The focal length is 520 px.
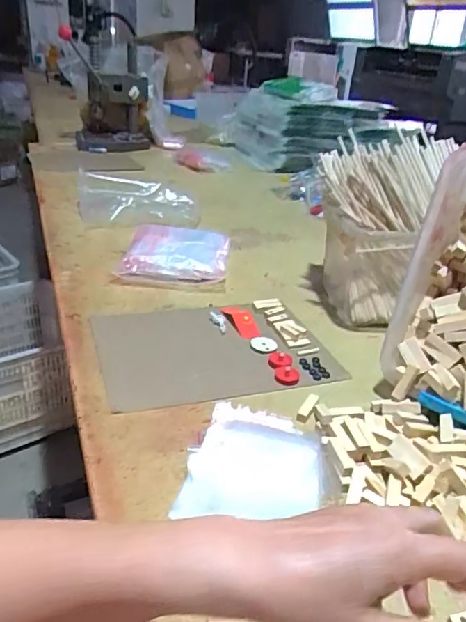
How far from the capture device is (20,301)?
191.1 centimetres

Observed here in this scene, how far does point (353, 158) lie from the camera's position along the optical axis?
784mm

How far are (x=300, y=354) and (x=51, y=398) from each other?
44.66 inches

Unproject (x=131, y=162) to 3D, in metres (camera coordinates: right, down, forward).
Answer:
(-0.334, -0.486, 1.709)

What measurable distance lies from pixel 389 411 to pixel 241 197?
96.9 cm

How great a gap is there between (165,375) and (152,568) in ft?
1.224

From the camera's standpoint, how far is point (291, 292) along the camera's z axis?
2.807 ft

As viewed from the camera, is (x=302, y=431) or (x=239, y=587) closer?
(x=239, y=587)

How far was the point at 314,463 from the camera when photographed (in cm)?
47.4

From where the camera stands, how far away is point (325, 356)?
2.201ft

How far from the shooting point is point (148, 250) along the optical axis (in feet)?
2.845

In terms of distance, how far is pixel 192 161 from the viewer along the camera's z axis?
5.729ft

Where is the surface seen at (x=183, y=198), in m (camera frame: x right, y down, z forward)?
(-0.115, -0.259, 1.202)

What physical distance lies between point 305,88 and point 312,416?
1.600 m

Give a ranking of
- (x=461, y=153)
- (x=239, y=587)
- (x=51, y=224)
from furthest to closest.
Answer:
1. (x=51, y=224)
2. (x=461, y=153)
3. (x=239, y=587)

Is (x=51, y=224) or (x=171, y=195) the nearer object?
(x=51, y=224)

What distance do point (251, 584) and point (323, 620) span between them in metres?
0.038

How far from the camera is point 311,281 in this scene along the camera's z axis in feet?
2.935

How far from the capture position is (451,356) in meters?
0.555

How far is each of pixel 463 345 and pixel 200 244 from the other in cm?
51.0

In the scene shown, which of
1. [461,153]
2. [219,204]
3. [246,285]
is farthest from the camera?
[219,204]

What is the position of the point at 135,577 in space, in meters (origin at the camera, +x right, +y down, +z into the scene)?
(-0.049, 0.133, 0.256)
